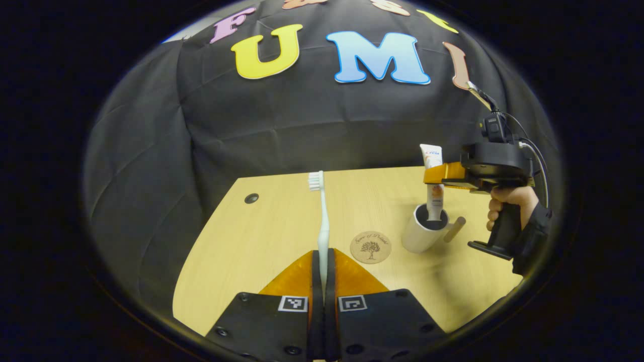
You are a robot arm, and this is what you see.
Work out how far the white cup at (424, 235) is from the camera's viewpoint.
27.6 centimeters
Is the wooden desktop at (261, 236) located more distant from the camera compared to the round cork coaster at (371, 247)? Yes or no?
Yes
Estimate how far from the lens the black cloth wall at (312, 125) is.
64.3 centimeters
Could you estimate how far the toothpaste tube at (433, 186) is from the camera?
27.4 centimeters
